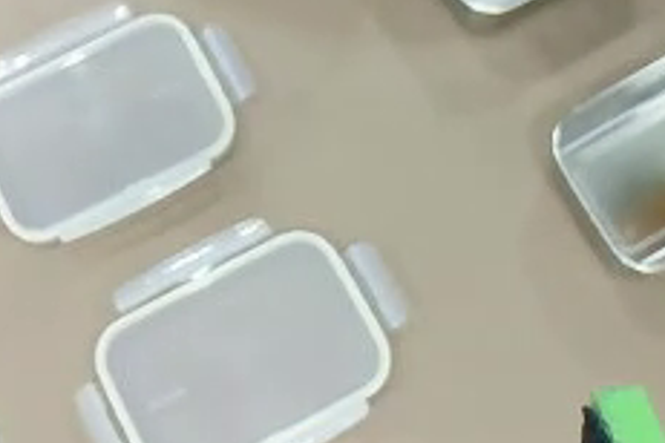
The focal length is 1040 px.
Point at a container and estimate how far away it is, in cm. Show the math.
Pixel: (243, 352)
Edges: (90, 438), (387, 273)
Span in the image = √((387 - 90)² + (438 - 273)²) = 340 px
True span ≈ 23.8 cm
Depth = focal length × true span / span in the image = 1040 × 23.8 / 340 = 72.8 cm
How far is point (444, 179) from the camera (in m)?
0.751
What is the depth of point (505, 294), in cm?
72.1
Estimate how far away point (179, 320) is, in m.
0.721
